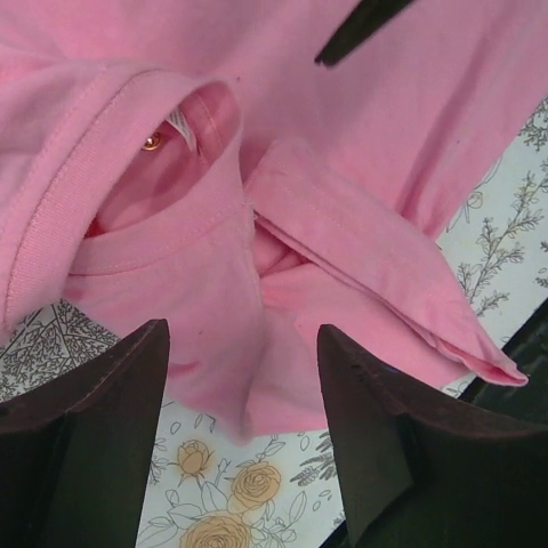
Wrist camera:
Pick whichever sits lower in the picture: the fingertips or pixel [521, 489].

Pixel [521, 489]

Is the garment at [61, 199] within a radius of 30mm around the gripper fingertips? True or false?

False

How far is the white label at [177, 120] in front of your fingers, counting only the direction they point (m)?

0.067m

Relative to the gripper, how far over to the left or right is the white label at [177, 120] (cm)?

2.4cm left

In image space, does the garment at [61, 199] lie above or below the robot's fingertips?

Above

